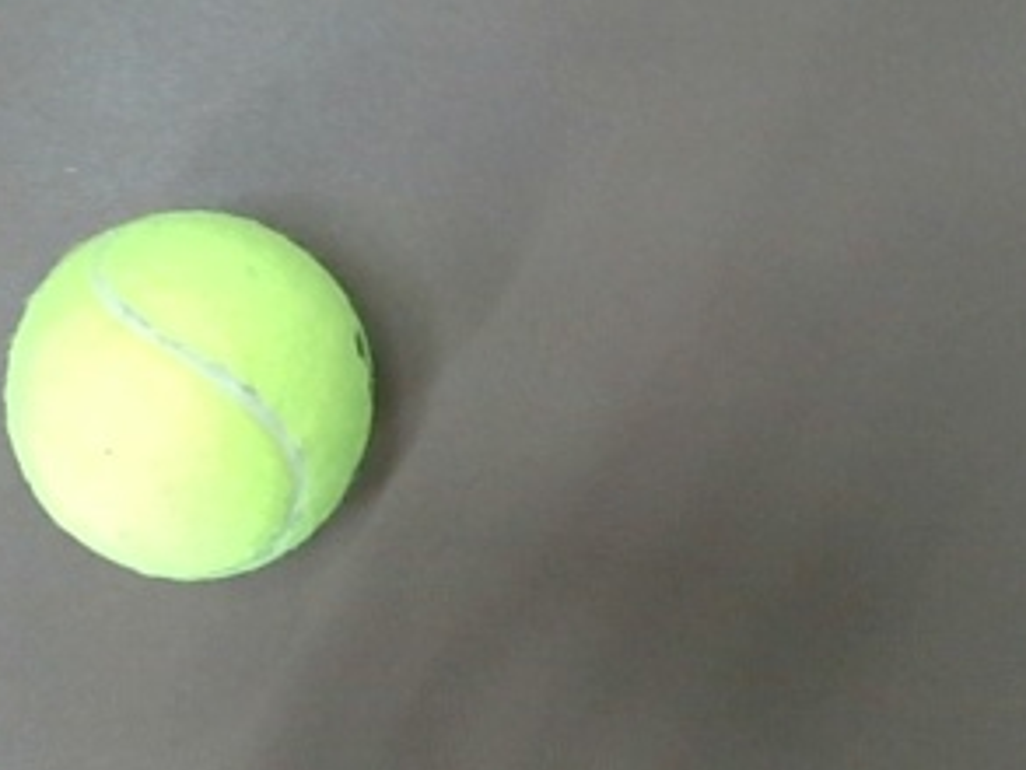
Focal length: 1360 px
The span of the tennis ball at pixel (190, 369) from edge to edge is 64 millimeters.
The picture puts the tennis ball at pixel (190, 369) at a depth of 224 millimeters.
